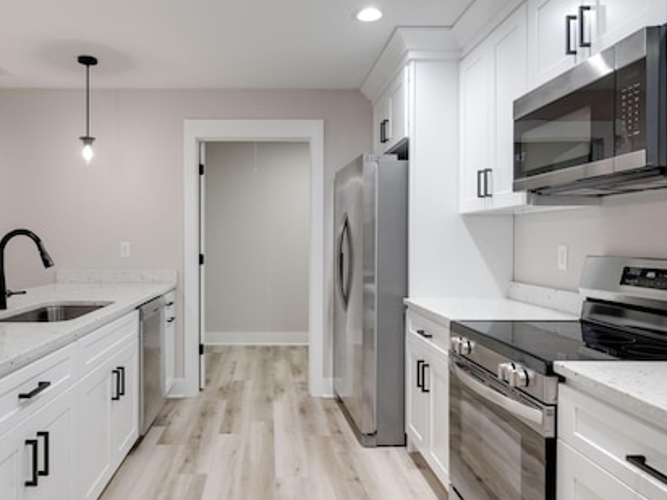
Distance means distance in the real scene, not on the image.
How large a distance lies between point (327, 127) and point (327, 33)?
1111 mm

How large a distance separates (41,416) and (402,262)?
2.03 m

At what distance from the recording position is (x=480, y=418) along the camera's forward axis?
1.85 metres

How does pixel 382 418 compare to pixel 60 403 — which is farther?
pixel 382 418

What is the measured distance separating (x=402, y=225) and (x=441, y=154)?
18.4 inches

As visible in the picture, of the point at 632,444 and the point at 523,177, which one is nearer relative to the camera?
the point at 632,444

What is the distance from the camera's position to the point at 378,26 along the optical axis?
2.89m

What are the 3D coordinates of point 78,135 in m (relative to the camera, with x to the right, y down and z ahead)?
(-2.03, -0.92, 3.80)

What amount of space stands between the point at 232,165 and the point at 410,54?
3166 millimetres

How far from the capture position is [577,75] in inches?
71.6

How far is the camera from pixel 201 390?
4.00m

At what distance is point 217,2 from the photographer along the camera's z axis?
8.20 feet

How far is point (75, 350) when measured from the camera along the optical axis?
1.86m

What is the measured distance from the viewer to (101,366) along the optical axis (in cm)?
217

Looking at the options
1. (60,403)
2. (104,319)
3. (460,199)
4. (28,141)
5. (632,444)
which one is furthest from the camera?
(28,141)

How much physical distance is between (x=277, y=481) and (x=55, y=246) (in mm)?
2600

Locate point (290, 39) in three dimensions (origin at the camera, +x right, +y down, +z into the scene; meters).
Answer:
(-0.26, -1.26, 2.99)

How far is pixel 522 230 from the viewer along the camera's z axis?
9.67 feet

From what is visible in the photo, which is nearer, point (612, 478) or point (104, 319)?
point (612, 478)

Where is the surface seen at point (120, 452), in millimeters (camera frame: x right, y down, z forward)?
(-1087, 1031, 2469)

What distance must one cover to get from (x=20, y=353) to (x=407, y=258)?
211 centimetres

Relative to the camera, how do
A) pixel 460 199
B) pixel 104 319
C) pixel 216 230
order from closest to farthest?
pixel 104 319 < pixel 460 199 < pixel 216 230

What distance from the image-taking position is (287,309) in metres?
5.88
